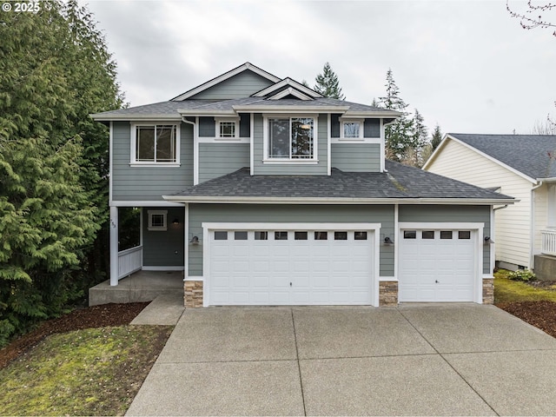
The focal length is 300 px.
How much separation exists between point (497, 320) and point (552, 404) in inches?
130

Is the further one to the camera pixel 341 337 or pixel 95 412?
pixel 341 337

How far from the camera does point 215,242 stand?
7.96 m

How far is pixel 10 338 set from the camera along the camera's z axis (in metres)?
7.00

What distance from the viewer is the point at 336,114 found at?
9.11 meters

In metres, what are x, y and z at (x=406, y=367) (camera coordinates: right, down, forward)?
(2.12, 2.63, 4.93)

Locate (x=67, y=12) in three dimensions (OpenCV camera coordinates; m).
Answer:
(-10.93, -10.16, 15.45)

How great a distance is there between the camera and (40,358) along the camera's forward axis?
18.3ft

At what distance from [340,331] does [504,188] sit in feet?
35.1

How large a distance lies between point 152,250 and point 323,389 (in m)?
9.21

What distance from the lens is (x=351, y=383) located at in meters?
4.47

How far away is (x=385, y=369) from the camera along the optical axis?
486cm

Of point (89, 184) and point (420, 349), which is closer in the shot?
point (420, 349)

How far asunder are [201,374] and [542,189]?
13.3 meters

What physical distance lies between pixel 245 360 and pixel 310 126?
664 cm

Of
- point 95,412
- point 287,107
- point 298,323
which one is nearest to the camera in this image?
point 95,412

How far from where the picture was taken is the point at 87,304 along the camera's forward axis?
371 inches

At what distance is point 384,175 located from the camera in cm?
941

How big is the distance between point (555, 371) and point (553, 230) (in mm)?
8275

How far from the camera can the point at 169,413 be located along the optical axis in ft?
12.7

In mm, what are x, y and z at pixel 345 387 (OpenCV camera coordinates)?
(993, 2633, 4391)

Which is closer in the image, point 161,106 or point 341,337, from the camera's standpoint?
point 341,337

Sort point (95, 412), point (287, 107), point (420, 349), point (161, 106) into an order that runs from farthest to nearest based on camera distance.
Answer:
point (161, 106)
point (287, 107)
point (420, 349)
point (95, 412)
